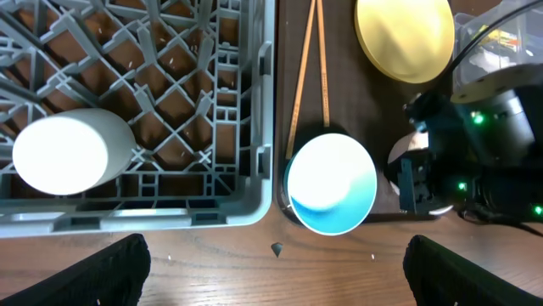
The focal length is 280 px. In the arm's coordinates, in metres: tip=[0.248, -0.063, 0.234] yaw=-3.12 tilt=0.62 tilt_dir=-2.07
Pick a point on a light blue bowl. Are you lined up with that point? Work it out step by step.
Light blue bowl: at (331, 174)
Spot straight below the gripper: (203, 196)
Gap right in the picture ≈ 0.166 m
Gap up in the picture ≈ 0.025 m
Picture right, in the arm's axes = (cos(yaw), sin(yaw)) = (cos(-3.12), sin(-3.12)) = (-1.000, -0.022)
Picture up, in the arm's axes = (-sin(yaw), cos(yaw)) = (0.022, -1.000)
Move = gap right × picture right + gap up × picture up = 0.166 × (-1.000, -0.022) + 0.025 × (0.022, -1.000) = (-0.165, -0.029) m
Target = tip + move = (0.248, -0.063) + (-0.165, -0.029) = (0.083, -0.092) m
Distance to move = √((-0.165)² + (-0.029)²) = 0.168 m
Lined up (within 0.02 m)? 0.168 ≥ 0.02, so no
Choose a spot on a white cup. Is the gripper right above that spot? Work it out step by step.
White cup: at (72, 148)
Spot straight below the gripper: (203, 196)
Gap right in the picture ≈ -0.101 m
Gap up in the picture ≈ 0.042 m
Picture right, in the arm's axes = (cos(yaw), sin(yaw)) = (cos(-3.12), sin(-3.12)) = (-1.000, -0.022)
Picture up, in the arm's axes = (-sin(yaw), cos(yaw)) = (0.022, -1.000)
Move = gap right × picture right + gap up × picture up = -0.101 × (-1.000, -0.022) + 0.042 × (0.022, -1.000) = (0.102, -0.040) m
Target = tip + move = (0.248, -0.063) + (0.102, -0.040) = (0.350, -0.103) m
Distance to move = √(0.102² + (-0.040)²) = 0.110 m
Lined up (within 0.02 m)? 0.110 ≥ 0.02, so no
